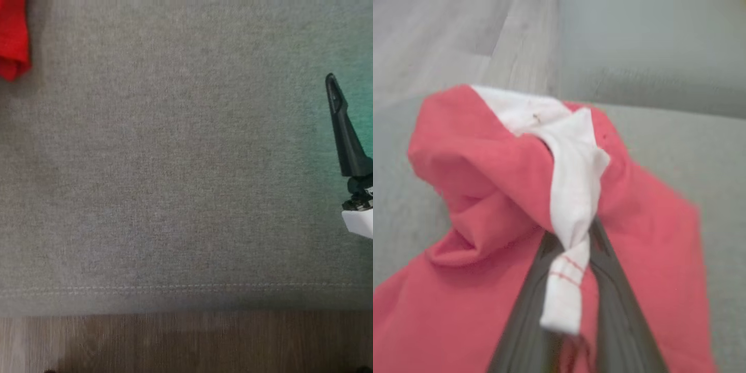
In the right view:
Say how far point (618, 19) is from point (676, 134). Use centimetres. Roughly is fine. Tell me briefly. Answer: approx 36 cm
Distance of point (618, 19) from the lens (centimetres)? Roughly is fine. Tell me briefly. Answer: I'd say 48 cm.
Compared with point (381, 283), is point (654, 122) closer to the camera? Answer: no
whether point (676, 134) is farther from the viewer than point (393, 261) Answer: yes
